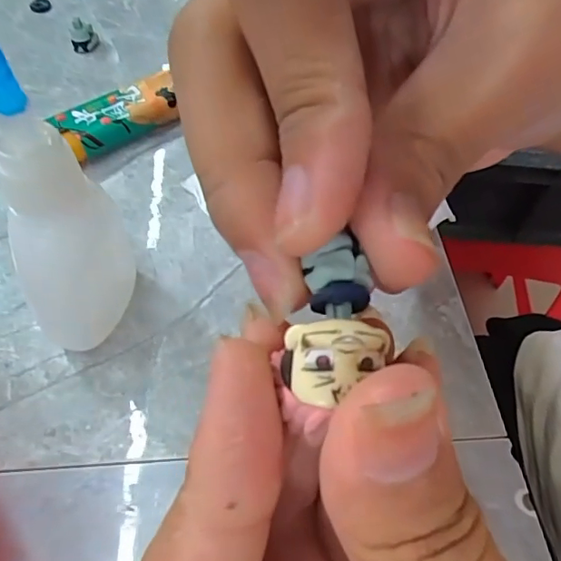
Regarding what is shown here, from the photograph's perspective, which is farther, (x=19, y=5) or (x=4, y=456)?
(x=19, y=5)

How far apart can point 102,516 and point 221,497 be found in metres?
0.071

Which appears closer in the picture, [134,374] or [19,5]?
[134,374]

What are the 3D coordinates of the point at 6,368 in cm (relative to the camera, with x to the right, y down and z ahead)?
(-7.5, 2.4, 14.0)

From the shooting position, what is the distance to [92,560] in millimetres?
117

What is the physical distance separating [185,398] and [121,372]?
20mm

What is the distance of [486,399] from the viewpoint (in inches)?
5.66

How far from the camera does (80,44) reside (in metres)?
0.218

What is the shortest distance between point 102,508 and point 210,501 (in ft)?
0.232

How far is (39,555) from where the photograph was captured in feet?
0.384

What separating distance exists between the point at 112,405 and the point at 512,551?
0.105 m

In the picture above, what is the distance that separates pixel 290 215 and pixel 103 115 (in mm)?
138

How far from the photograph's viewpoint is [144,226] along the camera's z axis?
0.170m

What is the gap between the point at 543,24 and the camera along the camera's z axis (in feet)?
0.279

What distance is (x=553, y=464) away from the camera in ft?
0.840

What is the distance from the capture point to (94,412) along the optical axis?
0.444ft

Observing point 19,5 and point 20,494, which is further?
point 19,5

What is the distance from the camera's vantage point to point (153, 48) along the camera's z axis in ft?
0.749

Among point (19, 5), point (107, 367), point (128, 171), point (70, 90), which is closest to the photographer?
point (107, 367)

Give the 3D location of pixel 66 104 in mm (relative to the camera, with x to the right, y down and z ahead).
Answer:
(-85, -70, 201)

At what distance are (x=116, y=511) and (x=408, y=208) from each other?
0.099m

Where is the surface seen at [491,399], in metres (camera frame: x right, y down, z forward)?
(0.058, 0.033, 0.144)

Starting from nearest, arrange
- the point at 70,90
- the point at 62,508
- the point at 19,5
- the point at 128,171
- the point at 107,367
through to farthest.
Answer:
the point at 62,508
the point at 107,367
the point at 128,171
the point at 70,90
the point at 19,5
